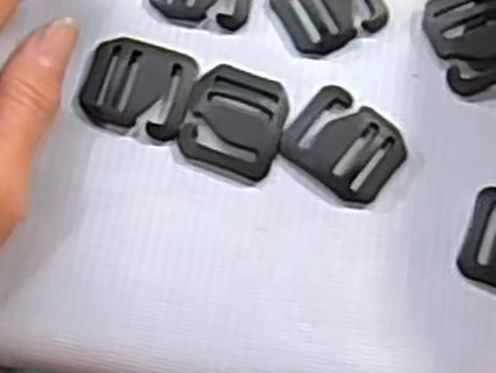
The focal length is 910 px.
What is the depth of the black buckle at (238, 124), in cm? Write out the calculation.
Edge pixels: (250, 73), (219, 173)
Real size ≈ 3.4 cm
Apparent size = sqrt((250 - 219)^2 + (173 - 73)^2) = 105 px
Depth = focal length * real size / apparent size = 910 * 3.4 / 105 = 29.5 cm
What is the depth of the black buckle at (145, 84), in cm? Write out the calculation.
Edge pixels: (84, 74), (188, 104)
Real size ≈ 3.6 cm
Apparent size = sqrt((188 - 84)^2 + (104 - 74)^2) = 108 px
Depth = focal length * real size / apparent size = 910 * 3.6 / 108 = 30.3 cm
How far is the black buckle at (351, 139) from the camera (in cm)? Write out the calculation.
Edge pixels: (300, 112), (389, 180)
Real size ≈ 3.6 cm
Apparent size = sqrt((389 - 300)^2 + (180 - 112)^2) = 112 px
Depth = focal length * real size / apparent size = 910 * 3.6 / 112 = 29.2 cm
